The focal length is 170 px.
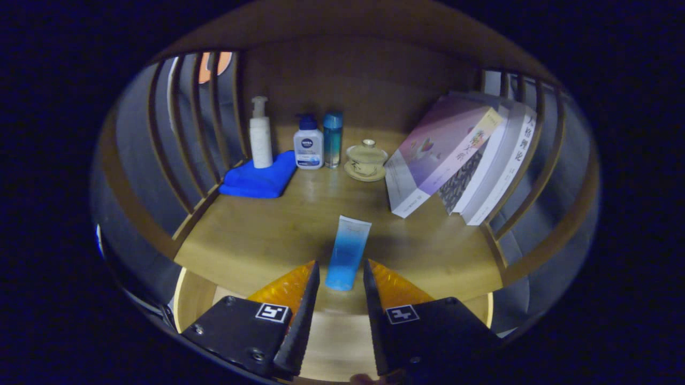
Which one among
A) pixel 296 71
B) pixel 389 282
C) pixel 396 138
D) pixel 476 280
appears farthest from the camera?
pixel 396 138

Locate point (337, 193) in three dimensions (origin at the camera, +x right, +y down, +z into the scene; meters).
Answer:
(-0.017, -0.003, 0.302)

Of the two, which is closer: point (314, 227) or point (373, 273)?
point (373, 273)

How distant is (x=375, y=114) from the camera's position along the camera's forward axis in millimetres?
304

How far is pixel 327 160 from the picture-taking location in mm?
358

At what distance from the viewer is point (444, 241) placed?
0.742 feet

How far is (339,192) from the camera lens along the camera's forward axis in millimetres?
304

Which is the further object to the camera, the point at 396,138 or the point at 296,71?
the point at 396,138

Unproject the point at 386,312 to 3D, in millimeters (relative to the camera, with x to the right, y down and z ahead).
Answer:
(19, 64, 61)

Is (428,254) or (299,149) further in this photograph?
(299,149)

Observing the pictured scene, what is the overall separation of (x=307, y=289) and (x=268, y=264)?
4.50 inches

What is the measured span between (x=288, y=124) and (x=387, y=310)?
378 millimetres

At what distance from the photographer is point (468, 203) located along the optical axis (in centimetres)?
25.7

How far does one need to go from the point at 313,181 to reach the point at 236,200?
0.15 m

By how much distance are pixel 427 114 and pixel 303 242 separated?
36.5 cm

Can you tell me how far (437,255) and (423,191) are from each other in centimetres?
10.7

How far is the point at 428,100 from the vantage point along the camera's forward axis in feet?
0.89

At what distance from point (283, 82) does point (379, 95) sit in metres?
0.19

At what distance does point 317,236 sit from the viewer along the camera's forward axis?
226 millimetres

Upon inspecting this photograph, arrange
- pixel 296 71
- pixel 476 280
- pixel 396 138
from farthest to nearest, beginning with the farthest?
1. pixel 396 138
2. pixel 296 71
3. pixel 476 280

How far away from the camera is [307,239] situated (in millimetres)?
219

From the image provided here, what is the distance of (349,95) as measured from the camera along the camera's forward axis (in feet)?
0.91

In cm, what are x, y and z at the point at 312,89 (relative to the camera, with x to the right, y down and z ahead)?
(-6.7, -23.2, 26.6)
